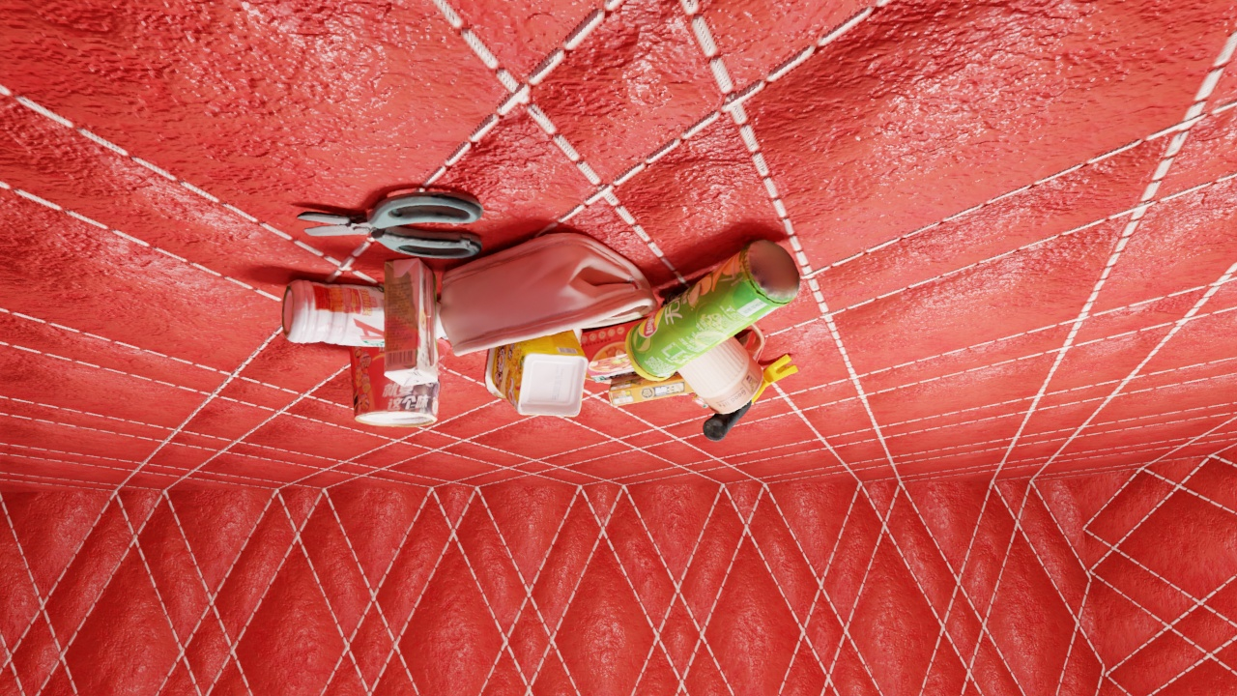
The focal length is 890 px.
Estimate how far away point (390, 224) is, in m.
0.803
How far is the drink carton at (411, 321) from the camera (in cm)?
90.6
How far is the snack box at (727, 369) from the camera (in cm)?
124.9
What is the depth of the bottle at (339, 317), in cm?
98.9
